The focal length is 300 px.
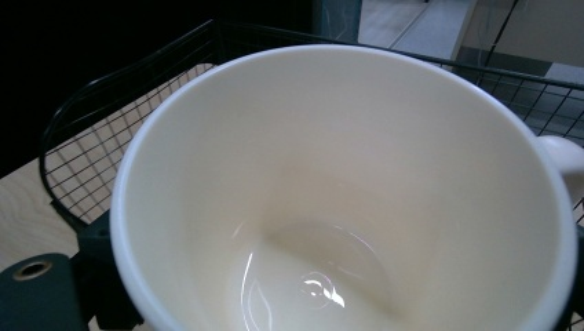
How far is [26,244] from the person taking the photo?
0.305 metres

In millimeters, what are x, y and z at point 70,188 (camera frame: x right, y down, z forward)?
(-267, 27, 360)

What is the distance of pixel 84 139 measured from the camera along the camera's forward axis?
1.398ft

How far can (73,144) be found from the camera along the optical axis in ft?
1.379

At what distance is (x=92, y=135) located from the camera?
17.01 inches

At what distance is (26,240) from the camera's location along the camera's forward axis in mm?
309

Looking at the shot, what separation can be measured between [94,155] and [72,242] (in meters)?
0.140

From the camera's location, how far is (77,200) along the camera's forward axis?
13.58 inches

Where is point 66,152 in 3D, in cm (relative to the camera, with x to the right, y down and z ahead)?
(-30.9, -1.9, 40.9)

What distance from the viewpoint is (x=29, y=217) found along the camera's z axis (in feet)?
1.087

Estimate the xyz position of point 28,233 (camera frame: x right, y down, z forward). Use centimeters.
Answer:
(-27.9, 7.2, 31.5)

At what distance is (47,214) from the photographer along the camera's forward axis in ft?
1.089

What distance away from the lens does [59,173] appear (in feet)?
1.243
